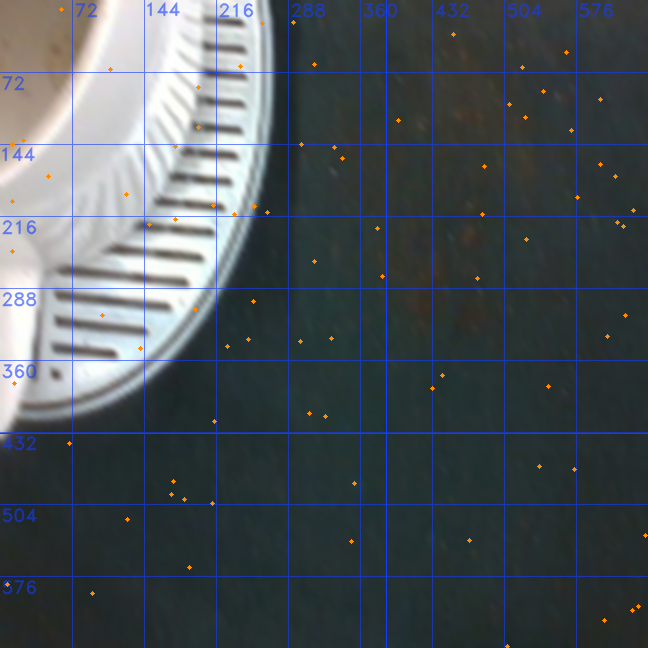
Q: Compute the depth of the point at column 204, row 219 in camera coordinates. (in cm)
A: 29.3
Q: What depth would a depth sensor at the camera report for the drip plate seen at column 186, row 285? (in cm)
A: 29.4
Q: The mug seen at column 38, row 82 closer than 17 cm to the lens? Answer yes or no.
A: no
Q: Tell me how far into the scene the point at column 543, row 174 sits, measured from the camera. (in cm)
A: 31.7
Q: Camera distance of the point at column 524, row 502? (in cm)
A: 31.3
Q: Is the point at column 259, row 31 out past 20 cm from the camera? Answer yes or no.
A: yes
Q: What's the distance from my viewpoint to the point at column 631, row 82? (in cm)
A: 31.7
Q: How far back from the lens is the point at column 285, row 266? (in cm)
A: 31.7
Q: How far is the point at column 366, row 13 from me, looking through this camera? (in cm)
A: 32.0
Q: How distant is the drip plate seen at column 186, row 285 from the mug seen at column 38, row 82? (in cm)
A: 6.1
